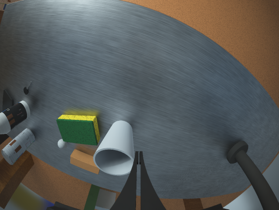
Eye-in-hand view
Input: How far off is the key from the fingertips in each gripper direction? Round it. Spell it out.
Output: Twelve inches left / three inches up / four inches forward
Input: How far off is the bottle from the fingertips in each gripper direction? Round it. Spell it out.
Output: Thirteen inches left / zero inches up / two inches forward
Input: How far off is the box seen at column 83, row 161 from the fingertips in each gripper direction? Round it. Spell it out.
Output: Six inches left / five inches down / three inches forward
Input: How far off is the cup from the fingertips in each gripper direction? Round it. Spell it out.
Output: Two inches left / three inches down / two inches forward
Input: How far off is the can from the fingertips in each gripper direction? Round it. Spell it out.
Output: Fourteen inches left / three inches down / one inch forward
